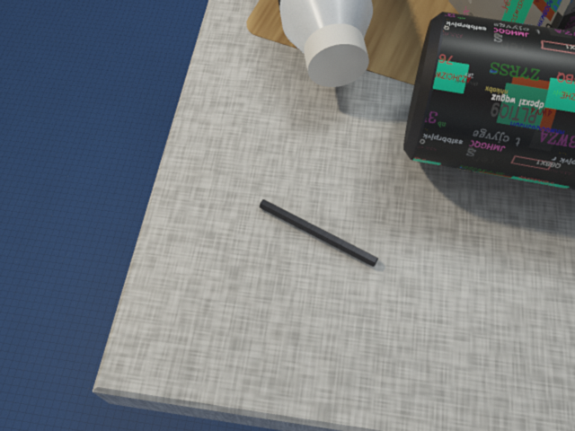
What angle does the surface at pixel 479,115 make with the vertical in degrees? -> 38 deg
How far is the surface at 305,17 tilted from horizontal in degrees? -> 53 deg
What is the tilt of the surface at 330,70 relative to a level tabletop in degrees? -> 90 deg
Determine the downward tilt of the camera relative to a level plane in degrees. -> 62 deg
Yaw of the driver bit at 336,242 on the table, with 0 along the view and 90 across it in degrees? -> 57 deg
